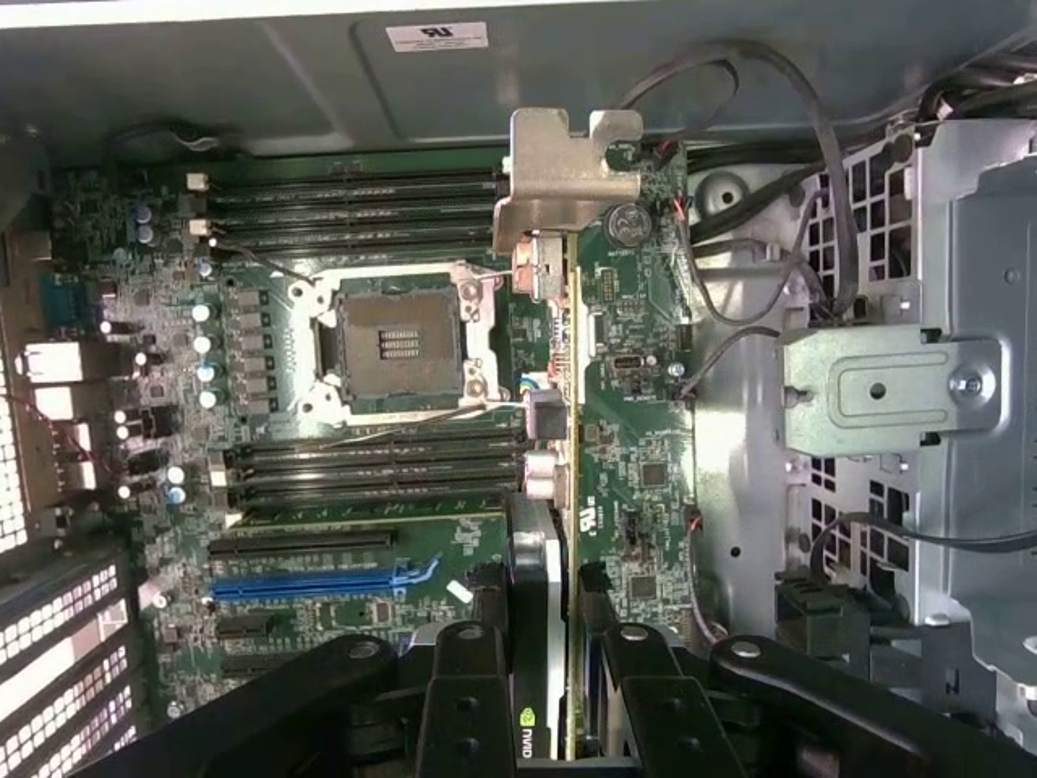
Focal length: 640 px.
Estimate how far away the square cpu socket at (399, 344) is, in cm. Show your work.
Real span ≈ 5.6 cm
Endpoints: (343, 348), (459, 341)
Apparent span = √((459 - 343)² + (348 - 341)²) = 116 px
Depth = focal length × real span / apparent span = 640 × 5.6 / 116 = 30.9 cm
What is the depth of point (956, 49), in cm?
22.0
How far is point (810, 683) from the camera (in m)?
0.09
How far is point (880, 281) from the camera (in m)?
0.26
